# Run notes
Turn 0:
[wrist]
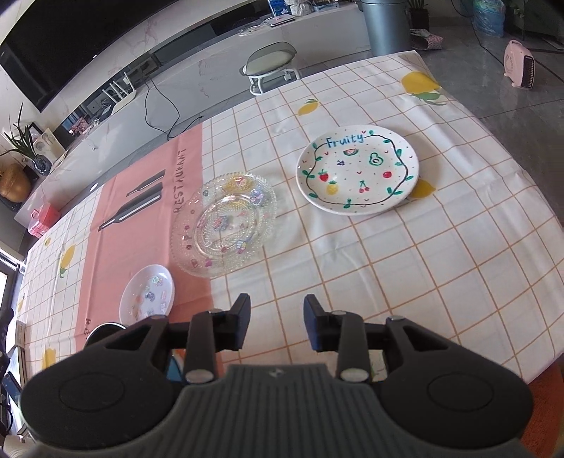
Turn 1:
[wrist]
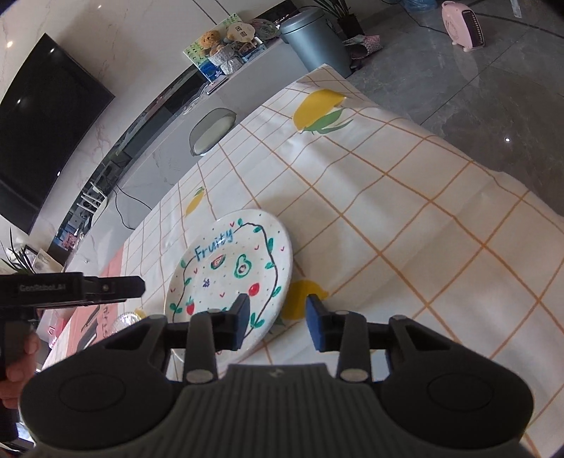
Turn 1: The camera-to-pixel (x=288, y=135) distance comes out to 29.8 cm.
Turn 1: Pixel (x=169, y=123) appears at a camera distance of 137.1 cm.
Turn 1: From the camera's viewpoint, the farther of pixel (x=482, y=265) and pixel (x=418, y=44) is pixel (x=418, y=44).
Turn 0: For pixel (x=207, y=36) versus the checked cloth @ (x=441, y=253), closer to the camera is the checked cloth @ (x=441, y=253).
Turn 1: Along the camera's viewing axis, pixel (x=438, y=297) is 12.3 cm out.
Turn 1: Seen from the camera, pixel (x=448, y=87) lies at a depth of 71.7 cm.
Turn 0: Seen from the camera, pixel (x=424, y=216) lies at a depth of 24.2 cm.
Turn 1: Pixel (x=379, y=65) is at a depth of 103.0 cm.
